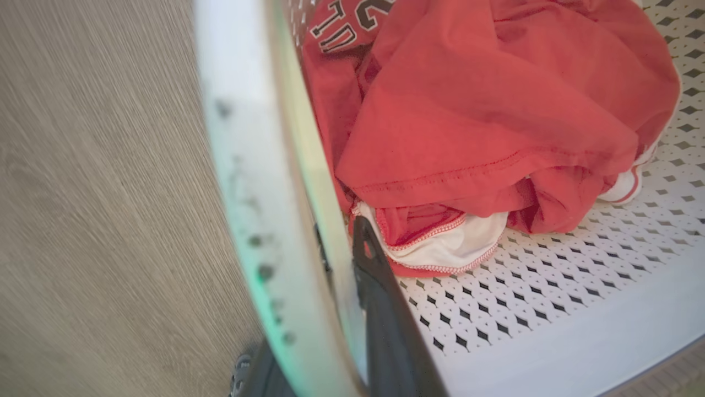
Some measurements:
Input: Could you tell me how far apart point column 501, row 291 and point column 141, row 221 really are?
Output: 33 centimetres.
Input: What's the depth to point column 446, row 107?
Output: 13 centimetres.
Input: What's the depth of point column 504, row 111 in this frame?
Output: 12 centimetres.
